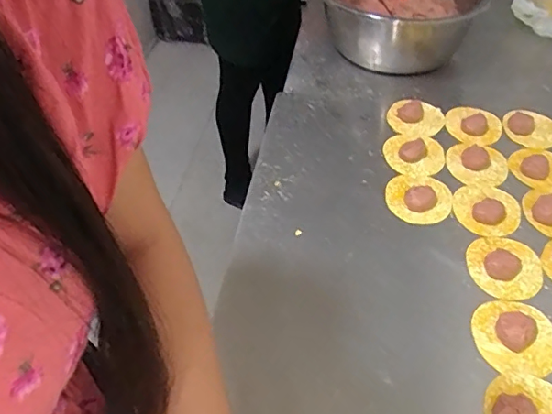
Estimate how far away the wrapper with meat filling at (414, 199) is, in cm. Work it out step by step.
Endpoints: (384, 199), (452, 199)
Physical size ≈ 8.4 cm
Apparent size = 452 - 384 = 68 px
Focal length ≈ 510 px
Distance = focal length * physical size / apparent size = 510 * 8.4 / 68 = 63.0 cm
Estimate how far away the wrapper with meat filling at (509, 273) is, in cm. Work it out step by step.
Endpoints: (466, 267), (542, 268)
Physical size ≈ 8.3 cm
Apparent size = sqrt((542 - 466)^2 + (268 - 267)^2) = 76 px
Distance = focal length * physical size / apparent size = 510 * 8.3 / 76 = 55.7 cm
